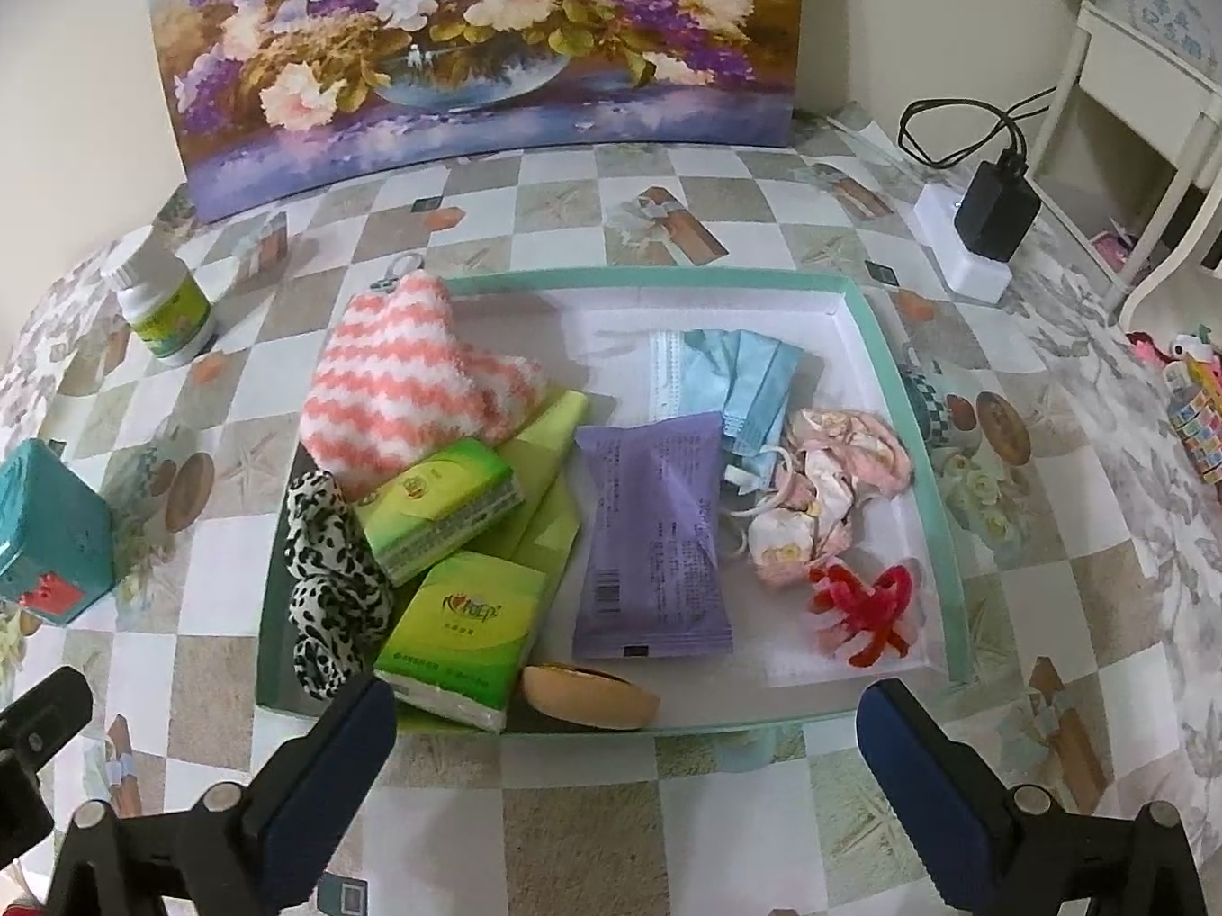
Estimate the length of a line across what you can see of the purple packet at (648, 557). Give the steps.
Physical size: about 9.4 cm
Edge pixels: (642, 426), (653, 657)
Size in pixels = sqrt((653 - 642)^2 + (657 - 426)^2) = 231 px
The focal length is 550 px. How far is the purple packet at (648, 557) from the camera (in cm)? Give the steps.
Distance = focal length * physical size / size in pixels = 550 * 9.4 / 231 = 22.4 cm
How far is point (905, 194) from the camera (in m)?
0.389
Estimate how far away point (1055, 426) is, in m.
0.279
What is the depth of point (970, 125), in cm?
41.5
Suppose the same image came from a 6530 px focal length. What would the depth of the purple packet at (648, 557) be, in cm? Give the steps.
Distance = focal length * physical size / size in pixels = 6530 * 9.4 / 231 = 265.7 cm
